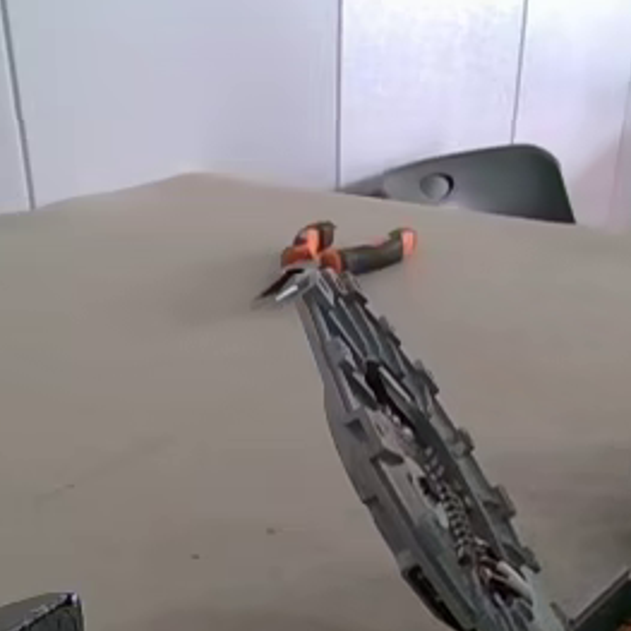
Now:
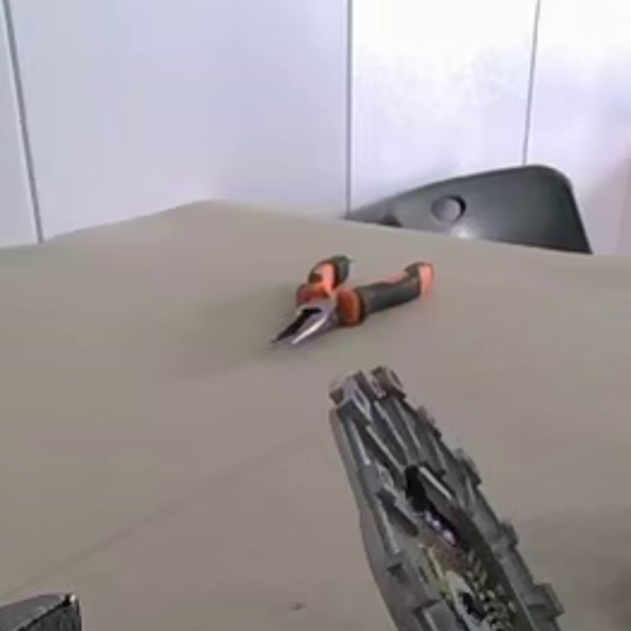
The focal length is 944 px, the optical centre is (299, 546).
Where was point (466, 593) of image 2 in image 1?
[423, 478]
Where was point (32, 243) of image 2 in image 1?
[24, 210]
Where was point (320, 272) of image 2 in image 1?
[305, 236]
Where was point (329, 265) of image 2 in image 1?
[314, 229]
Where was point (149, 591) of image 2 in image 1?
[135, 517]
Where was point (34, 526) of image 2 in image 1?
[25, 461]
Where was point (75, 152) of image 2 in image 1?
[67, 122]
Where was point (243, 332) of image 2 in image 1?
[230, 292]
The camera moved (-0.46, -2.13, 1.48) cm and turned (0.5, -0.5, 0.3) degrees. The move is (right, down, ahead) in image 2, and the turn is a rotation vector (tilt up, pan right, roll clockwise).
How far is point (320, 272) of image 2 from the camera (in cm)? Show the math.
Match in image 1: (305, 236)
Lens distortion: small
With the camera's turn undone = (305, 236) rotated by (-0.5, 0.5, -0.3) degrees = (312, 245)
Parallax in y = 245 - 272 = -27 px
Pixels from centre = 245 - 546 = -301 px
Depth = (focal length × move down - pixels from centre × move ahead) / parallax = (944 × (-2.13) - (-301) × 1.48) / (-27) = (-2010.72 - (-445.48)) / (-27) = -1565.24 / (-27) = 58.0 cm
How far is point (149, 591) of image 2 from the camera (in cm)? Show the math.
Match in image 1: (135, 517)
Lens distortion: small
With the camera's turn undone = (135, 517) rotated by (-0.5, 0.5, -0.3) degrees = (143, 526)
Parallax in y = 526 - 591 = -65 px
Pixels from centre = 526 - 546 = -20 px
Depth = (focal length × move down - pixels from centre × move ahead) / parallax = (944 × (-2.13) - (-20) × 1.48) / (-65) = (-2010.72 - (-29.6)) / (-65) = -1981.12 / (-65) = 30.5 cm
